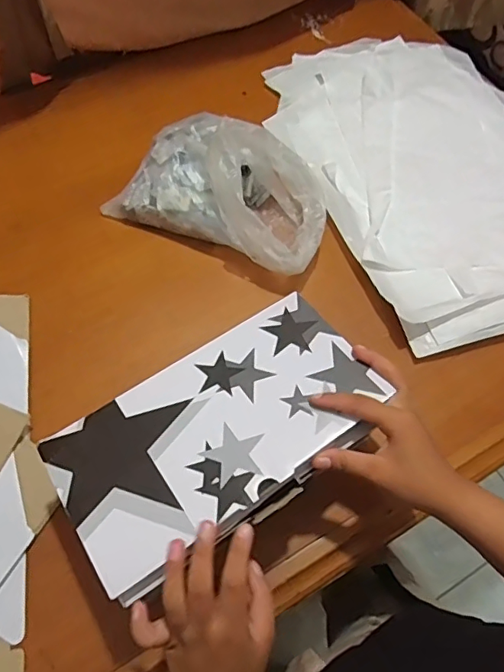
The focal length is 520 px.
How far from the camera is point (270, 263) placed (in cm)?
60.4

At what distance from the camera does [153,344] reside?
1.997 ft

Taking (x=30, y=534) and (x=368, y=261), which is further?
(x=368, y=261)

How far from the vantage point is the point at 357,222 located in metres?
0.669

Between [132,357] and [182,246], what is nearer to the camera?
[132,357]

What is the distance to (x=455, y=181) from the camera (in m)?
0.708

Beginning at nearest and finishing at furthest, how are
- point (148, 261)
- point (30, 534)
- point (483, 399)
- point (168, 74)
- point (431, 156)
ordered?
1. point (30, 534)
2. point (483, 399)
3. point (148, 261)
4. point (431, 156)
5. point (168, 74)

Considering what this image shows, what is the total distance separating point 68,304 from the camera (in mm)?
619

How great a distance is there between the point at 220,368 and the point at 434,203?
401mm

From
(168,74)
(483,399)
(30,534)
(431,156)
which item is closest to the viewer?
(30,534)

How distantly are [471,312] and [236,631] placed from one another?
0.430m

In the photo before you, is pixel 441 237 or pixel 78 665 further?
pixel 441 237

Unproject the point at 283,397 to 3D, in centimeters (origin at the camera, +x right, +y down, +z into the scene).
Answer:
(2.8, 5.4, 46.1)

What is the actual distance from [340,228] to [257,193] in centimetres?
11.9

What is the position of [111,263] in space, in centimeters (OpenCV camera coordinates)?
(-17.5, -8.9, 64.8)

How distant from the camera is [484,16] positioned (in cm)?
106.7

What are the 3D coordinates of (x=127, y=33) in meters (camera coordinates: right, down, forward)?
(-0.189, -0.457, 0.789)

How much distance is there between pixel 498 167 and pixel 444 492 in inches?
19.78

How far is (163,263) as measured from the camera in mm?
651

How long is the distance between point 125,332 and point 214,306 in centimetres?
11.0

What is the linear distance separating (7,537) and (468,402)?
0.501 meters

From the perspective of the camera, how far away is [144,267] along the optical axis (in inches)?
25.50

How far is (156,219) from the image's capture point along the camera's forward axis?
654 mm
